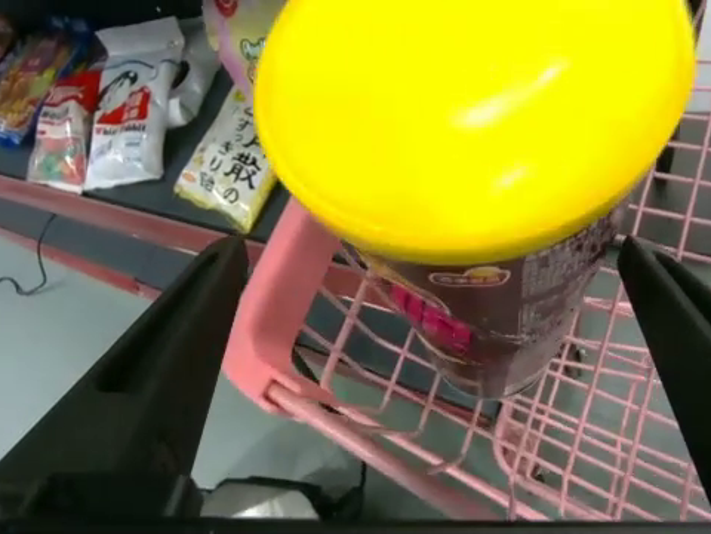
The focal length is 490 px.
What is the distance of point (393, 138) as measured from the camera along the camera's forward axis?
78 mm

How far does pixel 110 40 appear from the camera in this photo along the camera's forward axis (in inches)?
26.53

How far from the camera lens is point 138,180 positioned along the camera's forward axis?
62.4 cm

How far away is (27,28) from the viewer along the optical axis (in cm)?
92.9

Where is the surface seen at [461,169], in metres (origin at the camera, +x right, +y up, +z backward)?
(0.016, 0.015, -0.074)

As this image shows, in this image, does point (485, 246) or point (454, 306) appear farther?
point (454, 306)

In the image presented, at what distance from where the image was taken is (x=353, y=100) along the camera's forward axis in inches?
3.25

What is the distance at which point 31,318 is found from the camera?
4.654 feet

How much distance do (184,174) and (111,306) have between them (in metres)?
0.854

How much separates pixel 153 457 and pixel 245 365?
0.103 meters

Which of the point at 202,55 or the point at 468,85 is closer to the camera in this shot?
the point at 468,85

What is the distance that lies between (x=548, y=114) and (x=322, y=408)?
5.17 inches

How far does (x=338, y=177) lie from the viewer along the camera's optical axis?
0.265 ft

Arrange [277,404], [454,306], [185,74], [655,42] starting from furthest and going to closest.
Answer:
[185,74] > [277,404] > [454,306] > [655,42]

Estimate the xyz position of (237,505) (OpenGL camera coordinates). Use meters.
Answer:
(-0.168, -0.343, -0.716)

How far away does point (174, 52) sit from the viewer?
2.082ft

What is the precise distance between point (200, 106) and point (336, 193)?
2.077 ft

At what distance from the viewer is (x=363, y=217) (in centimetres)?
7.9

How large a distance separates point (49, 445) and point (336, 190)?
0.055 m

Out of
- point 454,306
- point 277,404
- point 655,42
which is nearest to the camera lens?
point 655,42

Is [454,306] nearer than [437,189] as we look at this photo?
No

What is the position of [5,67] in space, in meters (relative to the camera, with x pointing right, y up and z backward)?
(-0.575, 0.329, -0.853)

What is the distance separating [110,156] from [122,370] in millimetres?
639
